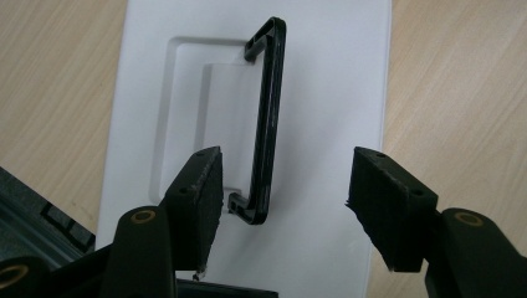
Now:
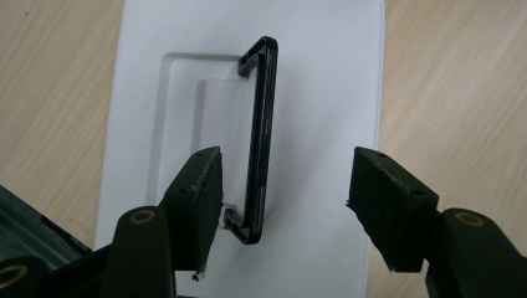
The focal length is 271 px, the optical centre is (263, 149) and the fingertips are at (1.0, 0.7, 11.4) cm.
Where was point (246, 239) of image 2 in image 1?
[251, 220]
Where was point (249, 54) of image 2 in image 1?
[256, 36]
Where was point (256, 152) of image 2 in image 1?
[262, 143]
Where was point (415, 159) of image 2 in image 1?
[420, 148]
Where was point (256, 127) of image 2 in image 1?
[262, 116]
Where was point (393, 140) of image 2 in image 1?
[398, 129]
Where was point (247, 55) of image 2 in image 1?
[255, 38]
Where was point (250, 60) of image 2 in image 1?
[257, 43]
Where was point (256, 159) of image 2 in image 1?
[262, 151]
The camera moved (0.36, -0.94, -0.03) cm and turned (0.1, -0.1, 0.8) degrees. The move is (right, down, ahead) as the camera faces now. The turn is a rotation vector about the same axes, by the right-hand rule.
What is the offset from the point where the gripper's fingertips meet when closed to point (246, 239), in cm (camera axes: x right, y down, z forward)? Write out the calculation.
Same point in image 1: (251, 220)
Lens distortion: small
With the camera's turn undone = (251, 220) rotated by (-0.1, 0.1, -0.8) degrees = (252, 221)
Parallax in y = 221 − 239 = -18 px
Pixels from centre = 221 − 149 = 72 px
Depth = (focal length × move down − pixels from centre × move ahead) / parallax = (271 × (-0.94) − 72 × (-0.03)) / (-18) = (-254.74 − (-2.16)) / (-18) = -252.58 / (-18) = 14.0 cm
Right of the camera = (x − centre x) × depth / focal length = (246 − 263) × 14.0 / 271 = -0.9 cm
Down from the camera = (y − centre y) × depth / focal length = (239 − 149) × 14.0 / 271 = 4.6 cm
Offset = (right, down, depth) − fingertips = (-0.9, 4.6, 14.0) − (1.0, 0.7, 11.4) = (-1.9, 3.9, 2.6) cm
Between the fingers? no
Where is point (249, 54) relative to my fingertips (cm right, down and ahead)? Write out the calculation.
Same point in image 1: (256, 36)
Lens distortion: small
With the camera's turn undone = (256, 36) rotated by (-0.1, 0.1, -0.8) degrees = (255, 37)
Parallax in y = 37 − 54 = -17 px
Pixels from centre = 37 − 149 = -112 px
Depth = (focal length × move down − pixels from centre × move ahead) / parallax = (271 × (-0.94) − (-112) × (-0.03)) / (-17) = (-254.74 − 3.36) / (-17) = -258.1 / (-17) = 15.2 cm
Right of the camera = (x − centre x) × depth / focal length = (249 − 263) × 15.2 / 271 = -0.8 cm
Down from the camera = (y − centre y) × depth / focal length = (54 − 149) × 15.2 / 271 = -5.3 cm
Offset = (right, down, depth) − fingertips = (-0.8, -5.3, 15.2) − (1.0, 0.7, 11.4) = (-1.8, -6.0, 3.8) cm
Between the fingers? no
